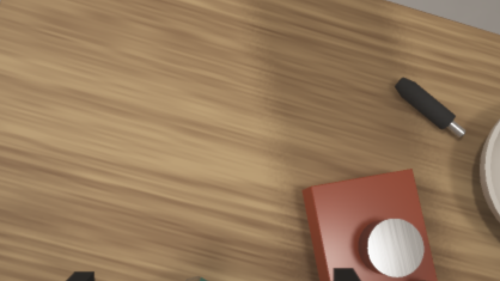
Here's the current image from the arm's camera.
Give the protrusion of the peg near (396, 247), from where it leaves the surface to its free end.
14mm.
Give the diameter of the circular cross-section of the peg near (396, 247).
28mm.
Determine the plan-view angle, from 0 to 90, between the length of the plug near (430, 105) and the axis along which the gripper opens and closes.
40°.
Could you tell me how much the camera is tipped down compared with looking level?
76°.
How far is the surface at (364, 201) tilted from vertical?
90°.
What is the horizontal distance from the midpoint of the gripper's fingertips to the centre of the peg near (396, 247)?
92mm.
